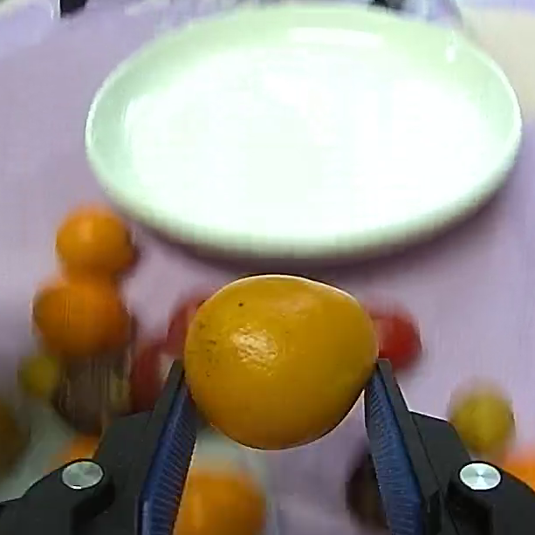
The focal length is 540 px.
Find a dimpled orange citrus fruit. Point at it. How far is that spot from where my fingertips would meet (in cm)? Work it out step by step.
Where the fingertips would meet: at (287, 387), depth ~ 12.9 cm
Dimpled orange citrus fruit: at (281, 360), depth ~ 10.0 cm
Ahead = object depth - fingertip depth = 10.0 - 12.9 = -2.9 cm
Right of the fingertips ~ -0.1 cm
Down from the fingertips ~ -1.4 cm
Total distance = sqrt(ahead**2 + right**2 + down**2) = sqrt((-2.9)**2 + (-0.1)**2 + (-1.4)**2) = 3.2 cm
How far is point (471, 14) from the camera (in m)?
0.42
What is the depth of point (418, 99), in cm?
33.9
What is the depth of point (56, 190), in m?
0.31
